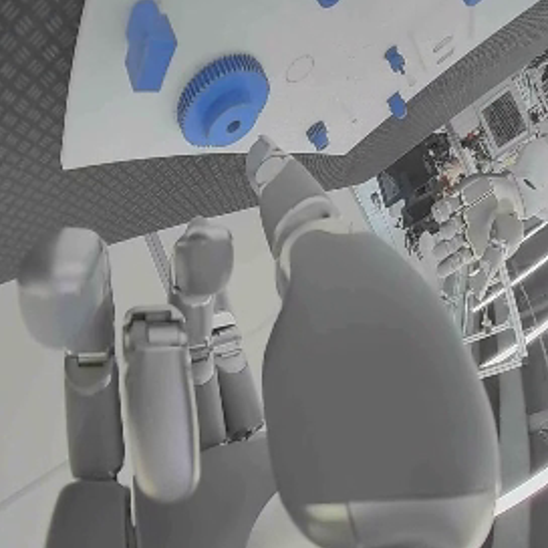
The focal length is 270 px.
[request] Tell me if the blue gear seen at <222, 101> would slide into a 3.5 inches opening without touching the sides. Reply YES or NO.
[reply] YES
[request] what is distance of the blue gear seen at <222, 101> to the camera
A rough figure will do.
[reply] 14 centimeters
